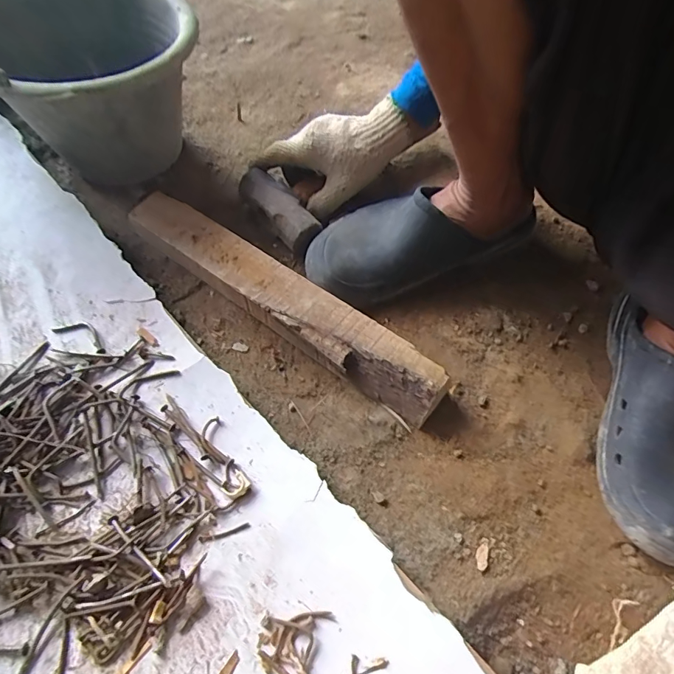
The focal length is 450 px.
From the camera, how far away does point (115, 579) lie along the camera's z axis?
31.8 centimetres

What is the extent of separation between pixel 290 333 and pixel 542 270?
311 millimetres

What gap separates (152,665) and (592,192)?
1.581 ft

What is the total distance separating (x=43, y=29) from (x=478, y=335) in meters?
0.69

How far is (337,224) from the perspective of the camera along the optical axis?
50.8cm

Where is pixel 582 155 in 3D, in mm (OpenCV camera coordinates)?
(188, -139, 344)

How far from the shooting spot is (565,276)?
1.734ft

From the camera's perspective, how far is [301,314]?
1.422 feet

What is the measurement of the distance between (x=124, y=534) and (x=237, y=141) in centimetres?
53.5

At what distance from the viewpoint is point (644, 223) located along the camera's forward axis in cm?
33.7

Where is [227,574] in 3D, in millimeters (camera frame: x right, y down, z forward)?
(-79, 171, 323)

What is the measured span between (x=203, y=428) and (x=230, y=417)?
0.93 inches

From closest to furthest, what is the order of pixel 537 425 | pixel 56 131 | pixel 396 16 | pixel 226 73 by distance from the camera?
pixel 537 425, pixel 56 131, pixel 226 73, pixel 396 16

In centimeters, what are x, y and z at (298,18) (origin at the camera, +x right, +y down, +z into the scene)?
(-7.8, -63.8, 90.2)

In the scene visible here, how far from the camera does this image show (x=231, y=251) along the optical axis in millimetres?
484

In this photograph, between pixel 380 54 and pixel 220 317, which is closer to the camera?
pixel 220 317

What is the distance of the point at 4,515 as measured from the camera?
340mm

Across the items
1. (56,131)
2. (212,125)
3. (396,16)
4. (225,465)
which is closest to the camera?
(225,465)

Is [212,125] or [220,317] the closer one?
[220,317]

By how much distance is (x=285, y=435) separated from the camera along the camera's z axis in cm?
40.3

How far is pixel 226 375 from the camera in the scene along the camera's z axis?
1.356 feet

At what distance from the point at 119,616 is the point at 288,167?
1.546 feet
